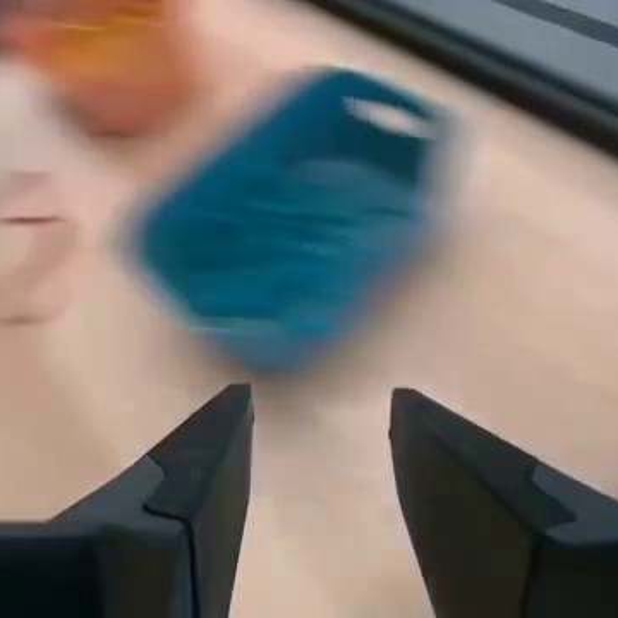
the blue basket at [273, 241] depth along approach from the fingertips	21 cm
